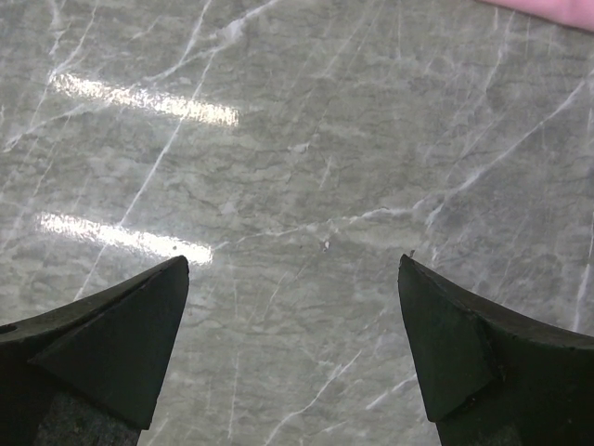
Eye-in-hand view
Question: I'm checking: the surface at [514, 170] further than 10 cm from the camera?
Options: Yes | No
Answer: Yes

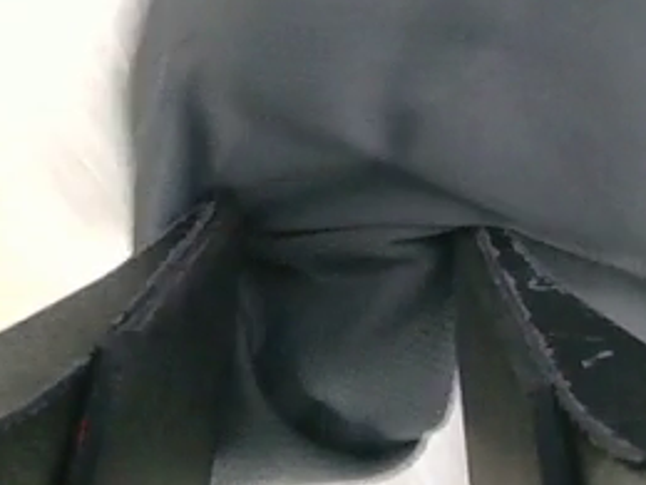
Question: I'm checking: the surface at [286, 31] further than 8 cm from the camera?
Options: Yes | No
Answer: Yes

